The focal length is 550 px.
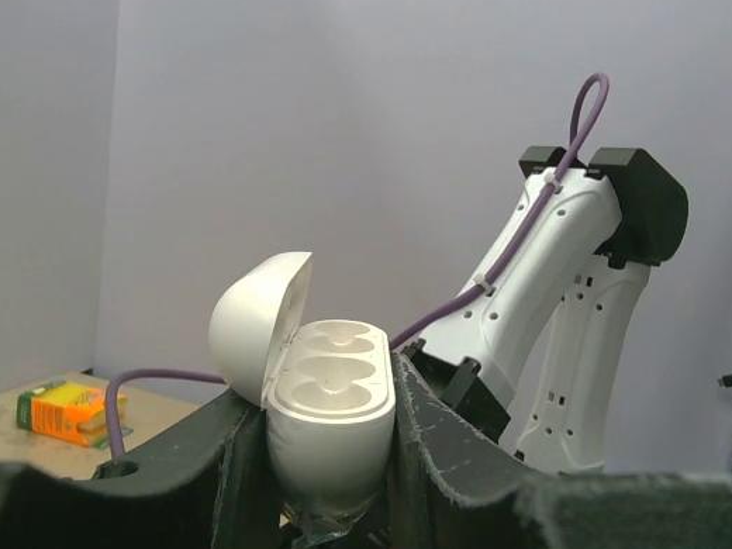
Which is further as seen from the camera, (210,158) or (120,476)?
(210,158)

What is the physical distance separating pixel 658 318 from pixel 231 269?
0.641 m

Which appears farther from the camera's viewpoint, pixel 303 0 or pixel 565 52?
pixel 303 0

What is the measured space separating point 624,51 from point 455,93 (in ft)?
0.732

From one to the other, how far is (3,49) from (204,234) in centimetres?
36.7

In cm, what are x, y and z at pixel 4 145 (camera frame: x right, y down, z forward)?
(-50.0, -17.8, 75.5)

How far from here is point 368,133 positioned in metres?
0.817

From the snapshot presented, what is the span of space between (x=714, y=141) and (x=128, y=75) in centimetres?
89.3

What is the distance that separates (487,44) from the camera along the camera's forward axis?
29.80 inches

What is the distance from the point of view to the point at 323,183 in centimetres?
84.5

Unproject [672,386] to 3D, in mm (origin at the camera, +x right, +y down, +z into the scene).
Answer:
(414, 151, 732)

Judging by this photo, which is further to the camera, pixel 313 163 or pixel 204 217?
pixel 204 217

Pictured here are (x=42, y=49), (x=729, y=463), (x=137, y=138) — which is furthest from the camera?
(x=137, y=138)

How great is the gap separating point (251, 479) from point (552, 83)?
0.764m

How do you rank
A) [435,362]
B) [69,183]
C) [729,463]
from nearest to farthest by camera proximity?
[435,362], [729,463], [69,183]

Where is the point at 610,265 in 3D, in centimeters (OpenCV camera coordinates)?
(19.6, -0.7, 43.8)

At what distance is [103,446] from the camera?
70.4cm

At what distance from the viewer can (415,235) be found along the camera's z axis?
811 mm

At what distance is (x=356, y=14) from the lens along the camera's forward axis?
2.640 ft

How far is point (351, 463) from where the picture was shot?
9.4 centimetres

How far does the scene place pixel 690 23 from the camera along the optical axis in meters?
0.685

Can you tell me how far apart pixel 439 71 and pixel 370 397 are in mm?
751

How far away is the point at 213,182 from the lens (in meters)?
0.899
